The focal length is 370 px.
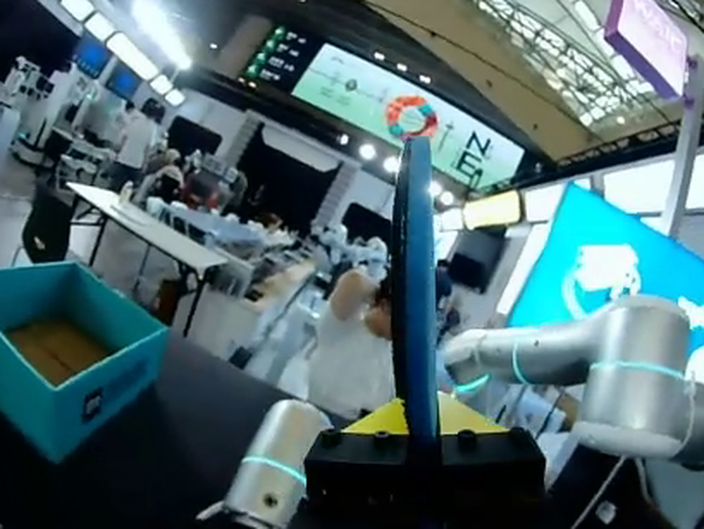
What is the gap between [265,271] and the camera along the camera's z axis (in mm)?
3616

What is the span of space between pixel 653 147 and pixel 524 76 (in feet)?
8.669

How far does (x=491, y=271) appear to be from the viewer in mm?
5445

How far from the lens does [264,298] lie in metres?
2.975

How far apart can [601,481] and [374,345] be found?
1373 millimetres

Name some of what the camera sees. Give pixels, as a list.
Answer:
- teal box (54, 369)
- insole (422, 266)

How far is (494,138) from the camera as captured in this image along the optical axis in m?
5.821

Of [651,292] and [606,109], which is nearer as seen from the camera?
[651,292]

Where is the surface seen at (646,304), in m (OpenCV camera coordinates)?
(0.308, 0.046, 0.292)

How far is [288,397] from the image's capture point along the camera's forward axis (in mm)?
972

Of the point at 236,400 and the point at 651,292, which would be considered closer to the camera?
the point at 236,400

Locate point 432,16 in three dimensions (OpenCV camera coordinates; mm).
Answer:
(1090, -3947, 4723)

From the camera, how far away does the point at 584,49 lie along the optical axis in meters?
3.934

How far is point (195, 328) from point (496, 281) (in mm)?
4290

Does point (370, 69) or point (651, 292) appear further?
point (370, 69)

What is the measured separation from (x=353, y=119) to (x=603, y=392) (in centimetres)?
630.7

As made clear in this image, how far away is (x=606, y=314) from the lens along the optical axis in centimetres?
33.9

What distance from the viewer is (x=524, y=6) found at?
423.2 centimetres
